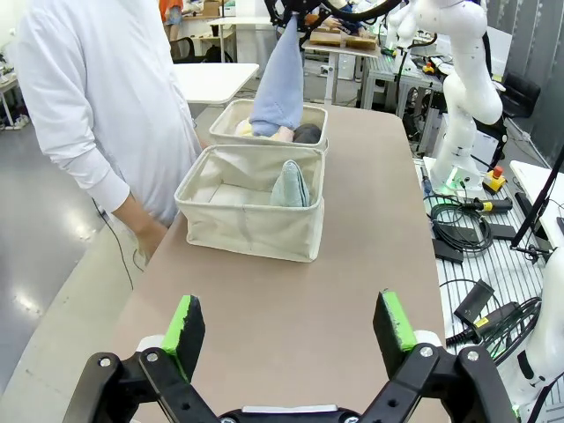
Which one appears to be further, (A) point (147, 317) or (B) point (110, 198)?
(B) point (110, 198)

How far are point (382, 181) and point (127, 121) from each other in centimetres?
66.8

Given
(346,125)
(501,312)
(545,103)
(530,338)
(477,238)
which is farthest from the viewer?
(545,103)

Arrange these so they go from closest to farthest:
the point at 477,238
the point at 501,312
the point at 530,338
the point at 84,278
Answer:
1. the point at 530,338
2. the point at 501,312
3. the point at 477,238
4. the point at 84,278

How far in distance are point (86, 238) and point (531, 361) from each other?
2269 mm

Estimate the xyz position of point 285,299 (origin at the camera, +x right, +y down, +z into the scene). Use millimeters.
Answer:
(10, 153, 569)

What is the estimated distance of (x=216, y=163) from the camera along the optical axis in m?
0.75

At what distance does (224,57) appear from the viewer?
12.333ft

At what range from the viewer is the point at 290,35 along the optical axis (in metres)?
0.52

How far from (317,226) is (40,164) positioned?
3171 mm

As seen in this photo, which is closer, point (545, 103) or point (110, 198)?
point (110, 198)

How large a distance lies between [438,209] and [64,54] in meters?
1.12

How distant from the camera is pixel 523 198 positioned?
1034mm

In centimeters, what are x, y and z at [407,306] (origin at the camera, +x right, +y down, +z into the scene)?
(24.0, 17.2, 55.6)

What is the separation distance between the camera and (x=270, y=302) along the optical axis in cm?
56.4

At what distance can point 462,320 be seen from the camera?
67.5cm

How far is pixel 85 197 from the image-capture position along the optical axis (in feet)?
7.10

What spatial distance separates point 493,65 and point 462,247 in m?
2.00

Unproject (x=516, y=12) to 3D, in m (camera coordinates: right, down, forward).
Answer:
(3.079, -2.640, 2.682)

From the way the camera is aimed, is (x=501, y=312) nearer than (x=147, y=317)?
No

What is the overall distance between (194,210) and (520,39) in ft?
14.94

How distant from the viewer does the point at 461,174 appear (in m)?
1.01

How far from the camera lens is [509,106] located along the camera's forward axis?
85.51 inches
